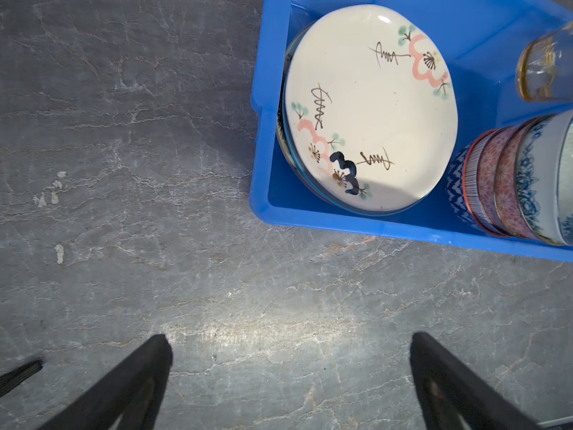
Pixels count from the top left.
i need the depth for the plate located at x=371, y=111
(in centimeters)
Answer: 26.5
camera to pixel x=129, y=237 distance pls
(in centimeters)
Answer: 24.0
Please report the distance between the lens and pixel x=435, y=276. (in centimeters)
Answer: 33.7
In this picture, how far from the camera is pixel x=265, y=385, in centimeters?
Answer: 27.9
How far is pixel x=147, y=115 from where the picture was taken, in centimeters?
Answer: 24.2
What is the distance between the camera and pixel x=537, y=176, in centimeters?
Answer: 20.5
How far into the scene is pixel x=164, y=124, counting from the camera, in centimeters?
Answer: 24.6
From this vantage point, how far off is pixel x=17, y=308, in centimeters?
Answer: 21.9
